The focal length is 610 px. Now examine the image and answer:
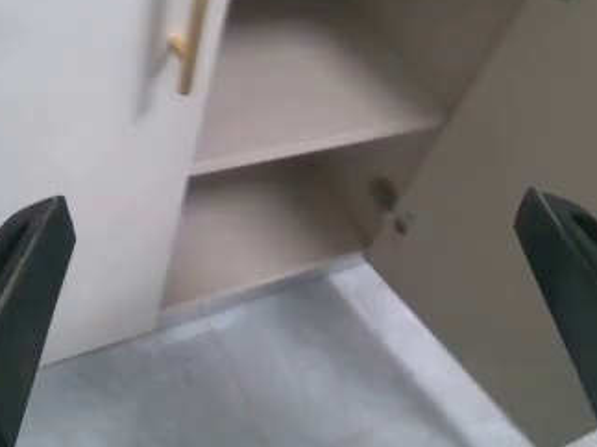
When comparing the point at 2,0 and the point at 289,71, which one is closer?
the point at 2,0

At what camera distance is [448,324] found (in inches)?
36.12

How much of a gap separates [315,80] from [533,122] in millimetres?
258

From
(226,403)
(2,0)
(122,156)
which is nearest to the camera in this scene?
(2,0)

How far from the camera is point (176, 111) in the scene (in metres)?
0.52

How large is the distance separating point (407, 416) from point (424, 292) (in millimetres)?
225

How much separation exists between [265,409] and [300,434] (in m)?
0.07

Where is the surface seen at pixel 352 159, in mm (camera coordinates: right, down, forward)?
(84, -102, 980)

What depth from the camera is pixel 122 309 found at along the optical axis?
0.74 m

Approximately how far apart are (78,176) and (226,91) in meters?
0.23

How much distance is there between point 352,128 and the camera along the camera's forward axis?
72.0 centimetres

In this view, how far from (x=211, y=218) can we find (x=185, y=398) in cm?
27.7

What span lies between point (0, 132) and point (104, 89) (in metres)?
0.08

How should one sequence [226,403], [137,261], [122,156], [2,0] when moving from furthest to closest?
[226,403] > [137,261] > [122,156] > [2,0]

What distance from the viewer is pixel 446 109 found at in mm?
797

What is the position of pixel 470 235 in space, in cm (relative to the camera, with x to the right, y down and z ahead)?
(22.7, 1.7, 82.3)

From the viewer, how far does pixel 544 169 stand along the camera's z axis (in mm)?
704

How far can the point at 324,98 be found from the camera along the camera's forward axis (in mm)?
742

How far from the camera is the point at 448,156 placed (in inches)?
31.77

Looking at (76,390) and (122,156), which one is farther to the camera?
(76,390)

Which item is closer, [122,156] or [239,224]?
[122,156]

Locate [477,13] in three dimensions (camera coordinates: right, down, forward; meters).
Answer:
(0.207, -0.245, 0.725)

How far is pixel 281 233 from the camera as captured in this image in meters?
0.98
